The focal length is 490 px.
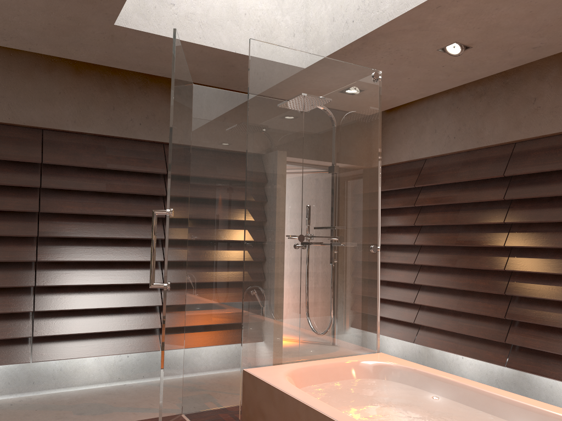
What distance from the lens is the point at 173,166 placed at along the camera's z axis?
2.47m

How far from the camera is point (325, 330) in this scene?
2.69 meters

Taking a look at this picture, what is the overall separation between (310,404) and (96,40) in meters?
2.79

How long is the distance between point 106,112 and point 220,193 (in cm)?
143

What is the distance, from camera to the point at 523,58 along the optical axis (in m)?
3.52

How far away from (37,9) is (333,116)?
1889 millimetres

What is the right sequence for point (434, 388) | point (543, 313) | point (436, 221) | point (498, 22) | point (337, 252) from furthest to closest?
point (436, 221) → point (543, 313) → point (498, 22) → point (337, 252) → point (434, 388)

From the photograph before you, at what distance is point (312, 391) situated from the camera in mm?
2358

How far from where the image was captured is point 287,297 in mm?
2587

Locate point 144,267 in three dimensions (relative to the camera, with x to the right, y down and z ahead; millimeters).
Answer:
(-1172, 486, 4166)

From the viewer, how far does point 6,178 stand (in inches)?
143

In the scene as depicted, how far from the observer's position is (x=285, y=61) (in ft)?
8.69

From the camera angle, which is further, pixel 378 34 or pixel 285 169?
pixel 378 34

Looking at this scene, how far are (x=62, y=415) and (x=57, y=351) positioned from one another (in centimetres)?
76

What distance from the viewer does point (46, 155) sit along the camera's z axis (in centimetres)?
379

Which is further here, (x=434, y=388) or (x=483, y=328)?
(x=483, y=328)

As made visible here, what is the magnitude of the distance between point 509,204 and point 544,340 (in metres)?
1.08

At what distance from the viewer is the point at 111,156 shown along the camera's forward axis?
406 centimetres

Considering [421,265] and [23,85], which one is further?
[421,265]

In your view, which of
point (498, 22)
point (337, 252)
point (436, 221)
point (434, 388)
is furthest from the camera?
point (436, 221)

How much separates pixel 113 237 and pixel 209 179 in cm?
117

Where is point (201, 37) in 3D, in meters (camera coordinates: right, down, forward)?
(-0.55, -1.21, 3.40)

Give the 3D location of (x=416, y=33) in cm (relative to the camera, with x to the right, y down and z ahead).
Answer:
(87, -114, 314)
